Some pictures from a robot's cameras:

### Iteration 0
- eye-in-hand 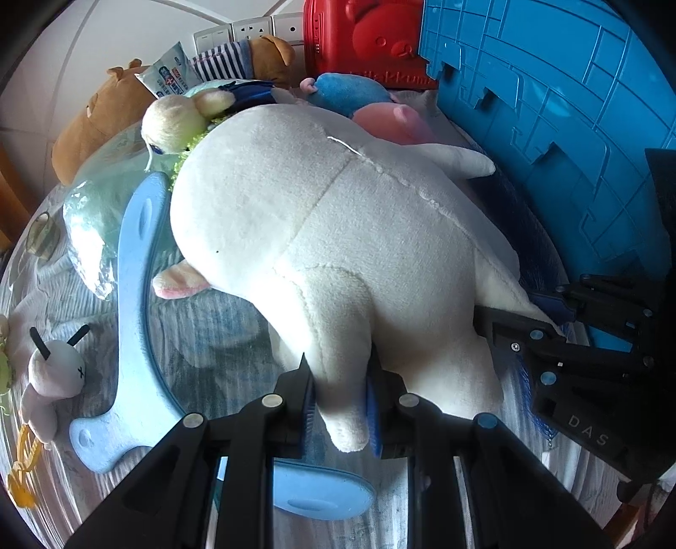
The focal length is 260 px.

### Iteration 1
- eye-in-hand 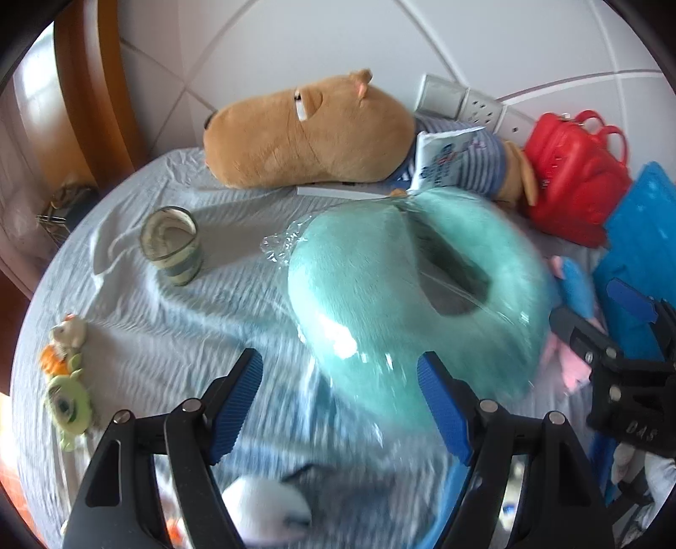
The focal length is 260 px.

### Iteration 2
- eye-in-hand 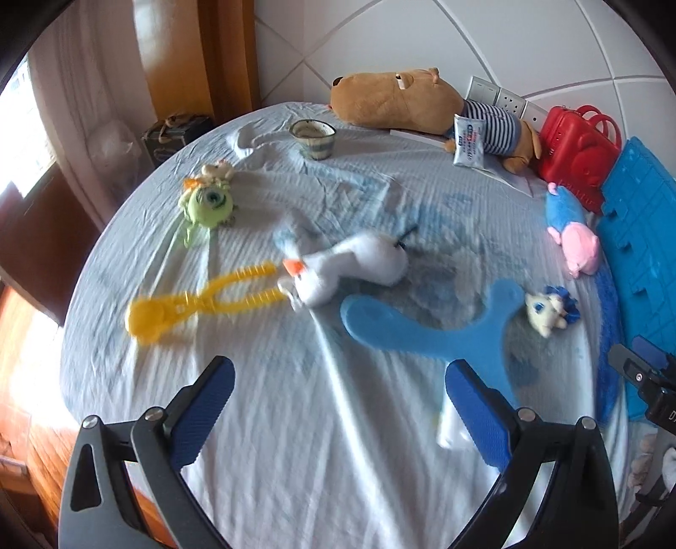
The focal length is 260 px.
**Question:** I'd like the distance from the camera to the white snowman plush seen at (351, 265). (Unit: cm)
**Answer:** ~26.8cm

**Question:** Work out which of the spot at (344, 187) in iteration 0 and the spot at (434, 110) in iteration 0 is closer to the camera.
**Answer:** the spot at (344, 187) in iteration 0

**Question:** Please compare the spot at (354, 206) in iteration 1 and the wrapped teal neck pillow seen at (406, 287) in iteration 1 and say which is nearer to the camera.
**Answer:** the wrapped teal neck pillow seen at (406, 287) in iteration 1

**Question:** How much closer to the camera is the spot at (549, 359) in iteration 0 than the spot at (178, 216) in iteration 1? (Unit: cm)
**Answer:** 19.6cm

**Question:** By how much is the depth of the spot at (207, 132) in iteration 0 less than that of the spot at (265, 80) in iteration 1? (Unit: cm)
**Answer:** 24.7cm

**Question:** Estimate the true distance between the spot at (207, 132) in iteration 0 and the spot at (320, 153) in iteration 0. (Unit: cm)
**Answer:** ~7.5cm

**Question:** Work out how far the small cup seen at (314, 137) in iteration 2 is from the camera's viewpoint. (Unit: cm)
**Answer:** ~41.2cm

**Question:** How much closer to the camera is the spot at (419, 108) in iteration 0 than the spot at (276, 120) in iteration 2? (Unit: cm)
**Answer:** 16.8cm

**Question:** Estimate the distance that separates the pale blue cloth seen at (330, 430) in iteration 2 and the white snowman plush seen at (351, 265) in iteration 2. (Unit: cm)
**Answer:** ~16.7cm

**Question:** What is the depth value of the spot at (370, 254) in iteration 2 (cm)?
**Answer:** ~26.7cm

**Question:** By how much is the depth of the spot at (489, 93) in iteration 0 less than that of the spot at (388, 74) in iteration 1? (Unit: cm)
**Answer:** 13.2cm

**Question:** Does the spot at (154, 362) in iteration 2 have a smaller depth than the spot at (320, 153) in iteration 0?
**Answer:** no

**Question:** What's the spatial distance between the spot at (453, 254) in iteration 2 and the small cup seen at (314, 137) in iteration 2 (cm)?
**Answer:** ~31.0cm

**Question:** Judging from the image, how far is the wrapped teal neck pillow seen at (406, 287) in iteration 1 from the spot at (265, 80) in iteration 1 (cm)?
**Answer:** ~47.1cm

